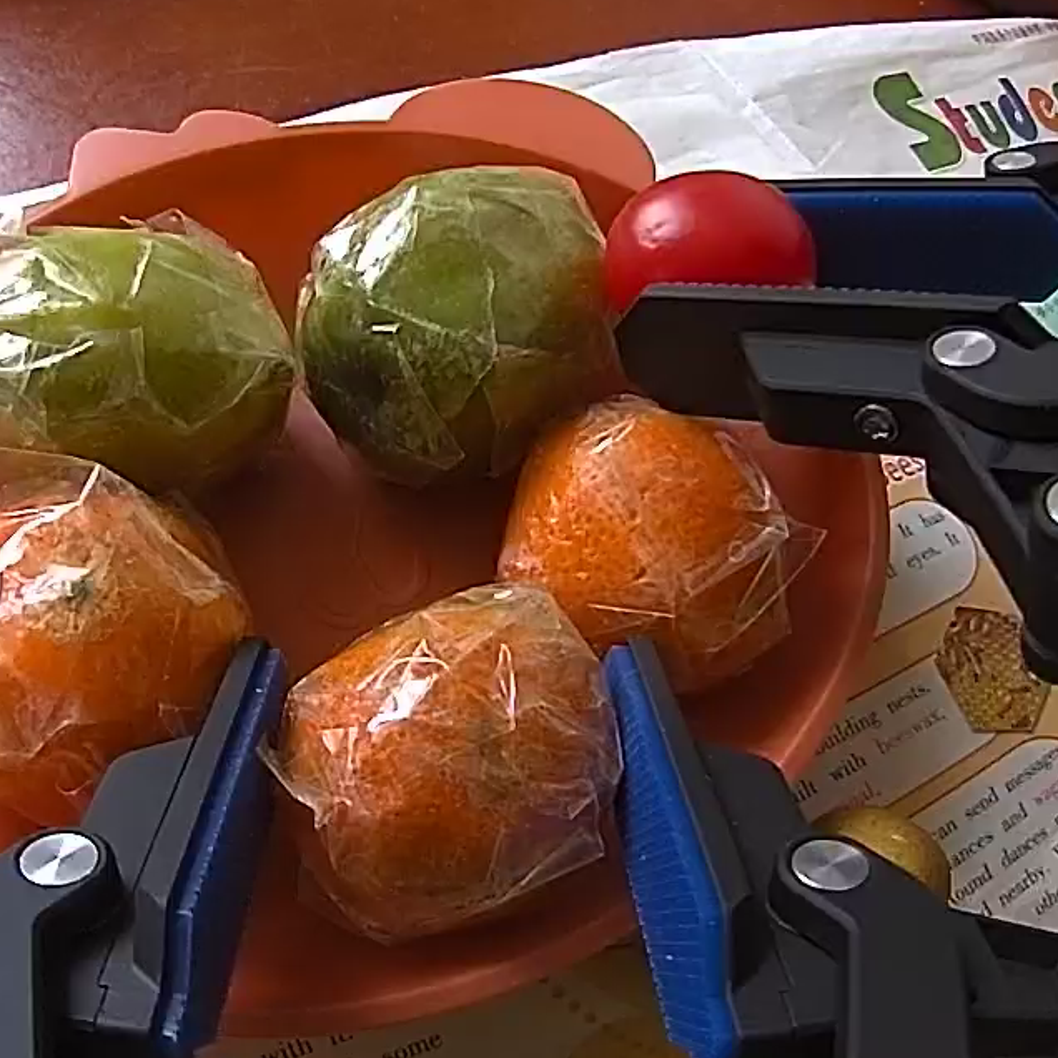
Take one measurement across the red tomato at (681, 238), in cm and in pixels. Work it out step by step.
Physical size: about 2.9 cm
Endpoints: (604, 251), (802, 220)
Size in pixels = sqrt((802 - 604)^2 + (251 - 220)^2) = 200 px
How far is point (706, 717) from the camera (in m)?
0.133
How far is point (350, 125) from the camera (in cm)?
17.3
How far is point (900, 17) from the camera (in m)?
0.281
